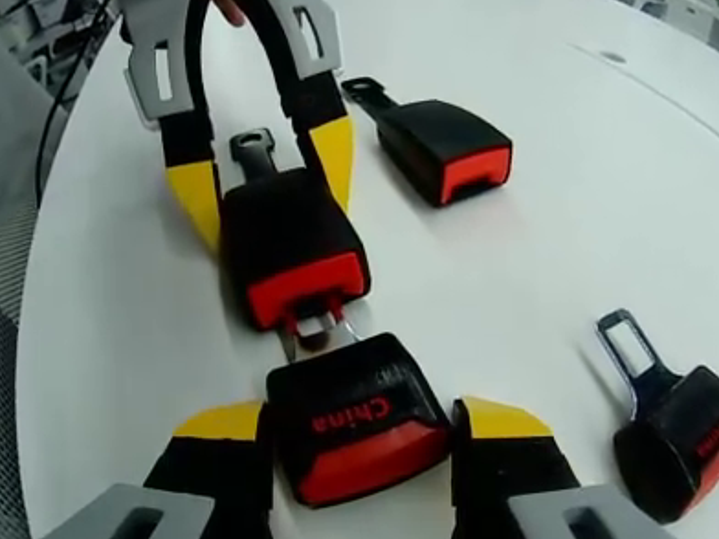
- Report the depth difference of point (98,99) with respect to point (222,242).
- 16.7 cm
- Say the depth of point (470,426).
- 9.2 cm
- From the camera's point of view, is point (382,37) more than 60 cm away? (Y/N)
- N
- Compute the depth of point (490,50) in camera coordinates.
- 35.6 cm
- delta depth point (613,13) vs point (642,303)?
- 41.0 cm
